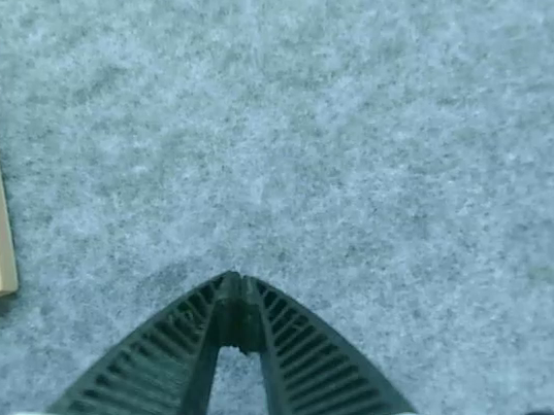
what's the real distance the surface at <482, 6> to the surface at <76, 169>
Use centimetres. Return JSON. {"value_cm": 13.8}
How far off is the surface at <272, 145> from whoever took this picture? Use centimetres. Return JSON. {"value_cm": 14.5}
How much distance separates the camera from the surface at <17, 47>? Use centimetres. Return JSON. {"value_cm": 16.0}
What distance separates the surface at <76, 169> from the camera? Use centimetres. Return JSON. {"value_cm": 15.0}
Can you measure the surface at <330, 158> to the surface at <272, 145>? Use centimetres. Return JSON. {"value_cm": 1.8}
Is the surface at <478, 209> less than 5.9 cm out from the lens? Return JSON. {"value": false}
